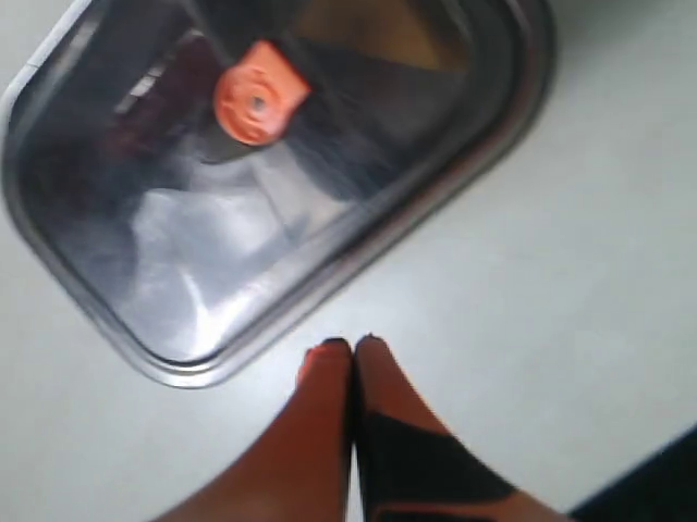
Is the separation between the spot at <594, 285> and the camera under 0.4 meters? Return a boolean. true
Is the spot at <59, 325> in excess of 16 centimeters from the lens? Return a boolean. true
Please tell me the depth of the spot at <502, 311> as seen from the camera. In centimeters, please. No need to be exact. 26
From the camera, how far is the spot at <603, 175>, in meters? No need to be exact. 0.23
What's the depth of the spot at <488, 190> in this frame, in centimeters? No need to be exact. 25
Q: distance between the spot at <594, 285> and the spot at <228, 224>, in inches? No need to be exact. 7
